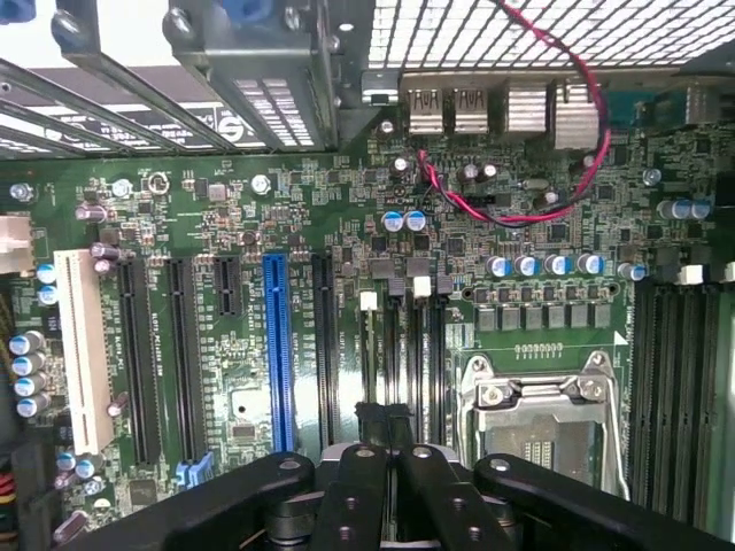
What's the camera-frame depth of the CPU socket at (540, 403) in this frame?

Around 0.201m.

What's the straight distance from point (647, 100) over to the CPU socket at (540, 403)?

roughly 0.136m

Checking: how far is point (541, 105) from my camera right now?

Around 0.166m.

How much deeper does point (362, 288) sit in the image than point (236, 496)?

About 0.111m.

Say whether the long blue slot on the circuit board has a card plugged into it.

no, it's empty

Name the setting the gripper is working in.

inside an open computer case, over a motherboard

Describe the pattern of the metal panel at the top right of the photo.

a grid of small openings

